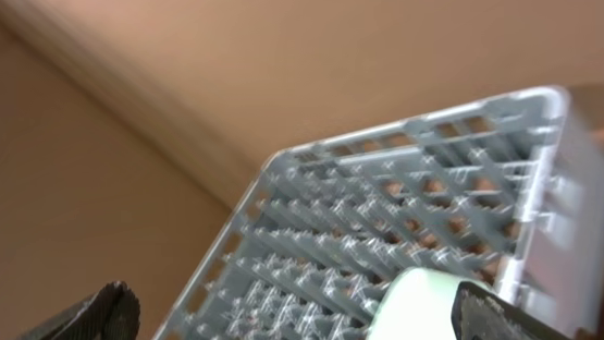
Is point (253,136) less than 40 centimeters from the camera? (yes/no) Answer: no
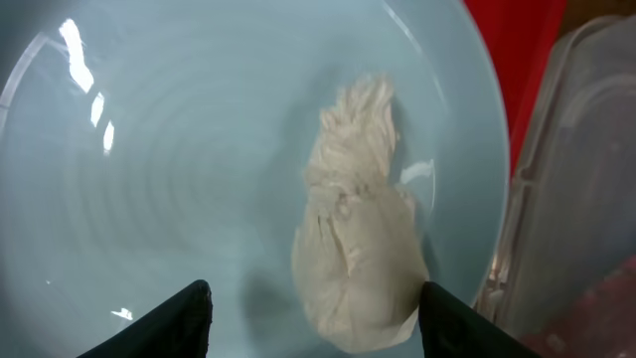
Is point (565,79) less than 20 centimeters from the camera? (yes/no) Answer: yes
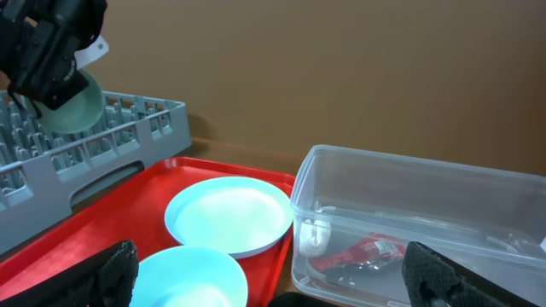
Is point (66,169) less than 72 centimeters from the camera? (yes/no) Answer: yes
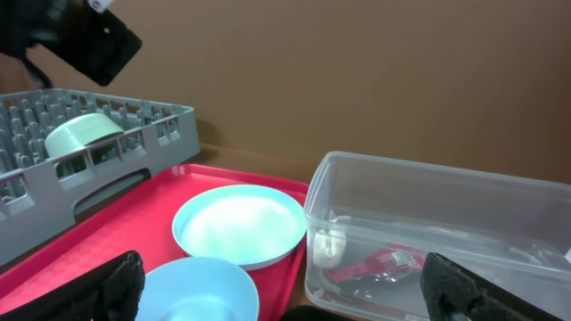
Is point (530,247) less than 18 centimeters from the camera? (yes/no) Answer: no
